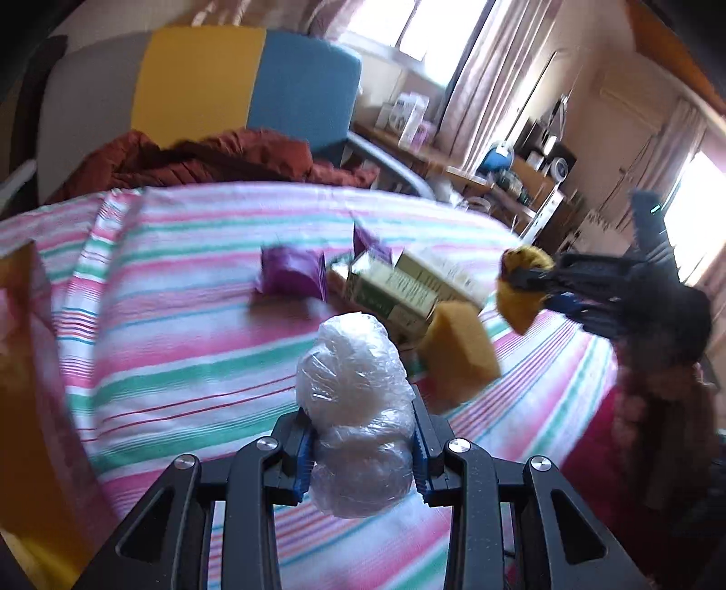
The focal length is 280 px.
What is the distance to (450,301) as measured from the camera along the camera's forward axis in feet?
0.845

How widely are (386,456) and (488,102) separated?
162.6 centimetres

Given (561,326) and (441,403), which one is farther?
(561,326)

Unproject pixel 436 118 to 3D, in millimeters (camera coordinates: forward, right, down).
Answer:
(1241, 425, -1126)

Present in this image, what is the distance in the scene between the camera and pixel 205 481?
6.2 centimetres

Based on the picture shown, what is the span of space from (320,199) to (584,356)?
1.722ft

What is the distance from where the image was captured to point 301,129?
75.8cm

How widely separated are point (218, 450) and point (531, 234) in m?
2.461

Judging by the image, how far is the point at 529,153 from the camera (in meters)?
1.727

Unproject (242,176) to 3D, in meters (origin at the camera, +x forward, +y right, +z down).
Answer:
(0.406, -0.204, -0.242)

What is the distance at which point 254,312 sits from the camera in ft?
0.703

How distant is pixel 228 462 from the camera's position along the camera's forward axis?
7.0cm

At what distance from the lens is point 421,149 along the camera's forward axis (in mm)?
1032

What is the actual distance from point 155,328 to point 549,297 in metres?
0.331

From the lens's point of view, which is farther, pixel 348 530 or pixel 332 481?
pixel 348 530

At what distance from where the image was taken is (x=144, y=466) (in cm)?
10.6

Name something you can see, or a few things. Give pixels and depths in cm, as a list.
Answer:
- yellow sponge (458,358): 19.9 cm
- striped worktop (182,354): 16.5 cm

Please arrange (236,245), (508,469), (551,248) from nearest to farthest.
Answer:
(508,469)
(236,245)
(551,248)
